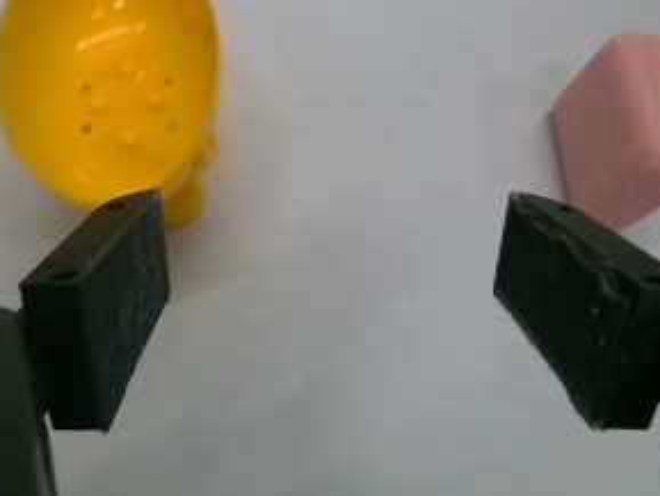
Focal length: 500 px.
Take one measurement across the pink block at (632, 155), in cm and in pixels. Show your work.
Actual span ≈ 7.4 cm
Opposite edges: (592, 58), (654, 208)
Span in the image = √((654 − 592)² + (208 − 58)²) = 162 px
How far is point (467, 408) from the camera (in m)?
0.186
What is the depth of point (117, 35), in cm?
19.3
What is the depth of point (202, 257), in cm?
19.8
